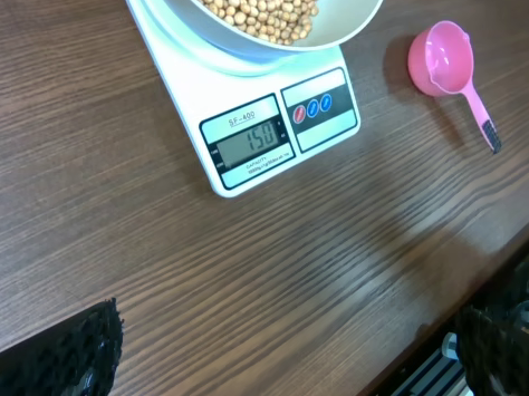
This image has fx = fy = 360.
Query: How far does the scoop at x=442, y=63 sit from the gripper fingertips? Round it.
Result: 38 centimetres.
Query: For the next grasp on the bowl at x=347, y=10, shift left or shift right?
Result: Right.
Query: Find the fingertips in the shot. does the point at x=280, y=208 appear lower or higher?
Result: Higher.
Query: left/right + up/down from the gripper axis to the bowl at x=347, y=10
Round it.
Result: Right by 3 centimetres, then up by 8 centimetres.
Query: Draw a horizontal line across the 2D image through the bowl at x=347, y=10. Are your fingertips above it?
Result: No.
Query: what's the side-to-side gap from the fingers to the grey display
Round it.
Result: Left by 3 centimetres.
